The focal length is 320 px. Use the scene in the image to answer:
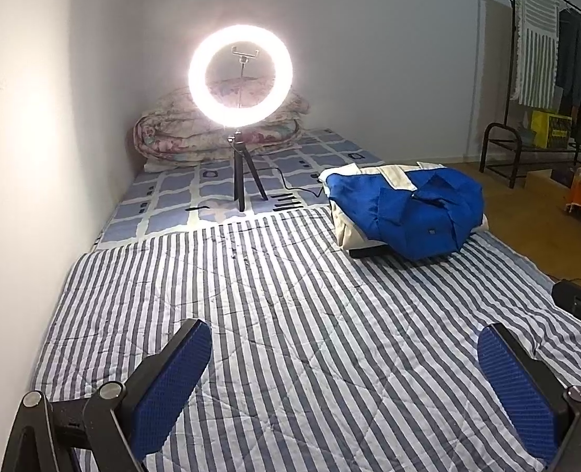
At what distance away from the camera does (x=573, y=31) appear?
1.242 metres

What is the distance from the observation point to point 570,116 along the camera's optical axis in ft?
5.516

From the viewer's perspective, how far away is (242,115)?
0.786m

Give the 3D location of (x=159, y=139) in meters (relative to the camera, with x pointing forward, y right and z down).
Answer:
(1.174, -0.535, -0.378)

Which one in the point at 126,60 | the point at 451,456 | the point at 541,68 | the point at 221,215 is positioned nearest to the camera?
the point at 451,456

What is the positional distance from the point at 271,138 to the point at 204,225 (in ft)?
2.164

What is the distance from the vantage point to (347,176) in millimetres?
700

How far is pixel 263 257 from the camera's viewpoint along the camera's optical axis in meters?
0.645

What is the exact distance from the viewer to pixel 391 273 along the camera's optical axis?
557 mm

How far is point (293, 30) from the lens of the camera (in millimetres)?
1544

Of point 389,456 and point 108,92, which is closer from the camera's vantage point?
point 389,456

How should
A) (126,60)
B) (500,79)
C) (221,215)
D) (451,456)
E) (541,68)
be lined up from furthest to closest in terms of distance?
(500,79) > (541,68) > (126,60) > (221,215) > (451,456)

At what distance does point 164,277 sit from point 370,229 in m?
0.406

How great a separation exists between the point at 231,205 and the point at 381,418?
700mm

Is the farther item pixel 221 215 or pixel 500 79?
pixel 500 79

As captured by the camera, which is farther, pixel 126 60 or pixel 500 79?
pixel 500 79

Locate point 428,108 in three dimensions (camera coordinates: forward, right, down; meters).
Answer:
(1.948, 0.927, -0.889)

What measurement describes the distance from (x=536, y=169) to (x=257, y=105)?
2.097m

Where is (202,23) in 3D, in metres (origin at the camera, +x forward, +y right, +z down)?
(1.409, -0.516, -1.116)

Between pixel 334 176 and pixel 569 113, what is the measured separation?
2501 mm

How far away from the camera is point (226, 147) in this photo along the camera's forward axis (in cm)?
129.0

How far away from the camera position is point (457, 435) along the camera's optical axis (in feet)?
0.915

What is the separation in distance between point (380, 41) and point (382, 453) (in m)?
2.043
